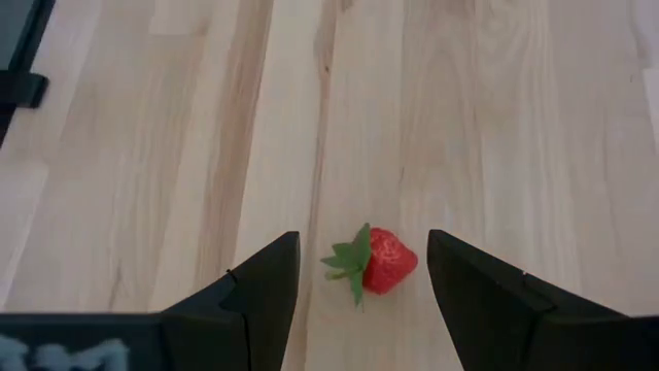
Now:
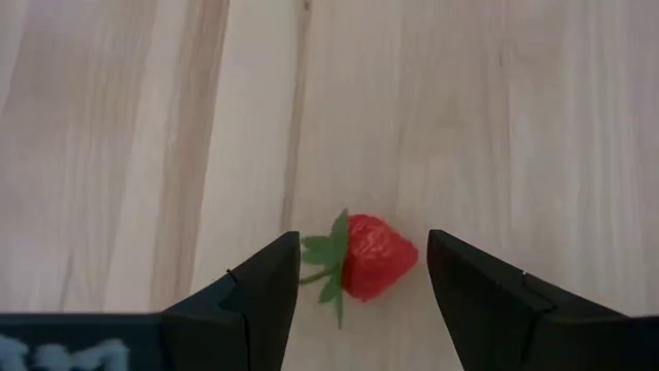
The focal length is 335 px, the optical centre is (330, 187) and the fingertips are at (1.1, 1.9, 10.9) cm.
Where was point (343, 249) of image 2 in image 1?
[365, 251]
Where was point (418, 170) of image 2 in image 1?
[415, 193]
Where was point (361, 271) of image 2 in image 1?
[378, 269]
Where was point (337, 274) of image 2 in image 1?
[359, 272]
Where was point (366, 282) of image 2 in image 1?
[381, 279]
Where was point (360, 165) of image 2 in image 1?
[371, 188]
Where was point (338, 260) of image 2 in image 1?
[361, 261]
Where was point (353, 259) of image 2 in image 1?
[373, 260]
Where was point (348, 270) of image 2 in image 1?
[369, 269]
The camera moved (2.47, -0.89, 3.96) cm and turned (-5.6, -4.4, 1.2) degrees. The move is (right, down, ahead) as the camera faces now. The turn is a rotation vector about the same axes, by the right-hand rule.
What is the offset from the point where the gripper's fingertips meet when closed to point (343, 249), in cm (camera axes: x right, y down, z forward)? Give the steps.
Same point in image 1: (365, 251)
Lens distortion: small
With the camera's turn undone = (365, 251) rotated by (5.6, 4.4, -1.2) degrees = (392, 217)
Disparity in x = 392 - 343 = 49 px
Pixels from centre = 392 - 330 = 62 px
Depth = (focal length × move right - pixels from centre × move ahead) / disparity = (335 × 2.47 - 62 × 3.96) / 49 = (827.45 - 245.52) / 49 = 581.93 / 49 = 11.9 cm
Right of the camera = (x - centre x) × depth / focal length = (343 - 330) × 11.9 / 335 = 0.5 cm
Down from the camera = (y - centre y) × depth / focal length = (249 - 187) × 11.9 / 335 = 2.2 cm
Offset = (right, down, depth) - fingertips = (0.5, 2.2, 11.9) - (1.1, 1.9, 10.9) = (-0.6, 0.3, 1.0) cm
Would closing now pinch that exact spot? maybe
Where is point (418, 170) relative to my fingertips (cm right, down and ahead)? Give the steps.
Same point in image 1: (415, 193)
Lens distortion: small
With the camera's turn undone = (415, 193) rotated by (5.6, 4.4, -1.2) degrees = (443, 158)
Disparity in x = 443 - 418 = 25 px
Pixels from centre = 443 - 330 = 113 px
Depth = (focal length × move right - pixels from centre × move ahead) / disparity = (335 × 2.47 - 113 × 3.96) / 25 = (827.45 - 447.48) / 25 = 379.97 / 25 = 15.2 cm
Right of the camera = (x - centre x) × depth / focal length = (418 - 330) × 15.2 / 335 = 4.0 cm
Down from the camera = (y - centre y) × depth / focal length = (170 - 187) × 15.2 / 335 = -0.8 cm
Offset = (right, down, depth) - fingertips = (4.0, -0.8, 15.2) - (1.1, 1.9, 10.9) = (2.9, -2.7, 4.3) cm
Would closing now pinch that exact spot? no
